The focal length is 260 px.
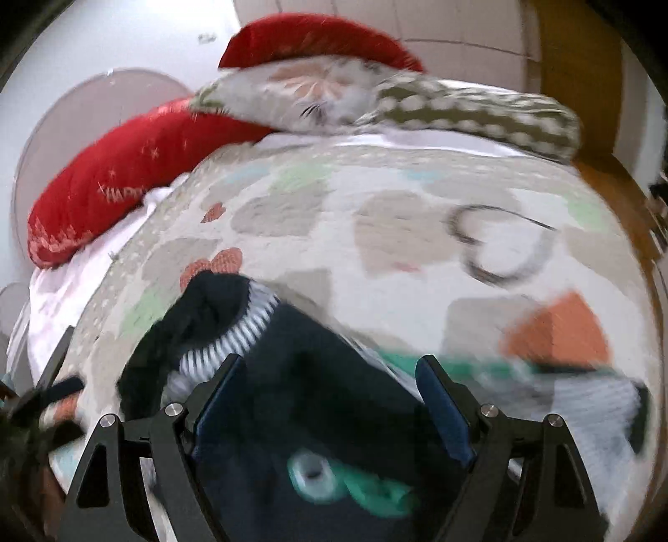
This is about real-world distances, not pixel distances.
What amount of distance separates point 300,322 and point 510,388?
0.151 m

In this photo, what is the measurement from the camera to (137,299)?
279 millimetres

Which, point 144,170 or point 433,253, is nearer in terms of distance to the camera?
point 433,253

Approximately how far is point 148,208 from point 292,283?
50.2 cm

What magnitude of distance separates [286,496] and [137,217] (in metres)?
0.653

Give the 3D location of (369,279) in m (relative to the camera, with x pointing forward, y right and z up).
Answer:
(0.217, 0.034, 0.006)

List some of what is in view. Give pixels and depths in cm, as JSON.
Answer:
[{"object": "heart-patterned quilted bed", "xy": [397, 200], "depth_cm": 26.9}]

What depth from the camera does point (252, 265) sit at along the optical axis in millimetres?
260

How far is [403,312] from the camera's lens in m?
0.192

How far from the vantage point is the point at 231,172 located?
1.398 ft

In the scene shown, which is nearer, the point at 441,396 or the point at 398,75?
the point at 441,396

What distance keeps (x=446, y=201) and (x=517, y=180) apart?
141 millimetres

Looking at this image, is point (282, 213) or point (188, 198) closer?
point (282, 213)

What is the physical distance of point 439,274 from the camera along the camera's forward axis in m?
0.205

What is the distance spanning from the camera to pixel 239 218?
0.318m

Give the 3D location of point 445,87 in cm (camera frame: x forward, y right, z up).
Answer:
(35.3, 22.8, 39.4)

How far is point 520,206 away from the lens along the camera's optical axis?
226mm

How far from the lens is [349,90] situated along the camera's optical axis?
0.448 meters
